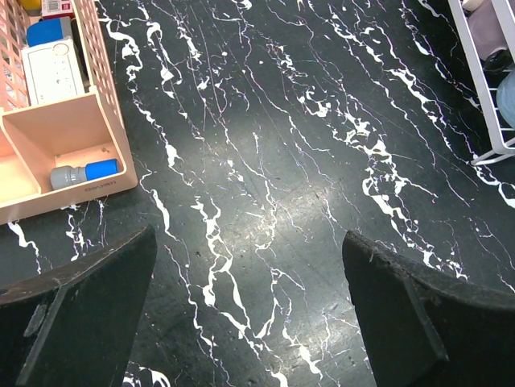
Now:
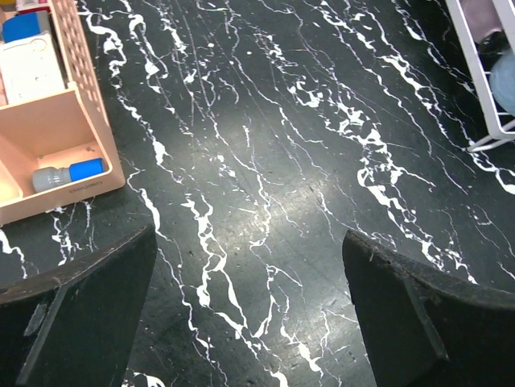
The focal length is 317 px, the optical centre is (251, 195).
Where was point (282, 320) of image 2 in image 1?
[285, 322]
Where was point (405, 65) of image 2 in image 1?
[412, 79]
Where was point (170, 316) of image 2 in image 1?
[177, 314]
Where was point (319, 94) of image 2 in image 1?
[328, 104]
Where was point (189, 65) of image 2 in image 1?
[203, 72]
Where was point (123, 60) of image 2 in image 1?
[139, 65]
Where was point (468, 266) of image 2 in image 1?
[468, 277]
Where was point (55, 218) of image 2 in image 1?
[70, 215]
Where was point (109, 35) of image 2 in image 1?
[127, 41]
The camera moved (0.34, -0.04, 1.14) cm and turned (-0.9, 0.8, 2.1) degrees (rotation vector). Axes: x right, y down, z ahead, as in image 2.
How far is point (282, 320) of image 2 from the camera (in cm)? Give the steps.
In image 1: (285, 322)
Lens distortion: small
With the camera's turn undone = (285, 322) rotated by (0.9, -0.8, -2.1) degrees = (285, 315)
Parallax in y = 315 − 320 = -5 px, too small to triangulate
Depth ≈ 30.9 cm
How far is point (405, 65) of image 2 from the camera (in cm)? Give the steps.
In image 1: (412, 79)
Lens distortion: small
With the camera's turn undone = (412, 79) rotated by (0.9, -0.8, -2.1) degrees = (403, 68)
Parallax in y = 68 − 65 = 3 px, too small to triangulate
Depth ≈ 40.6 cm
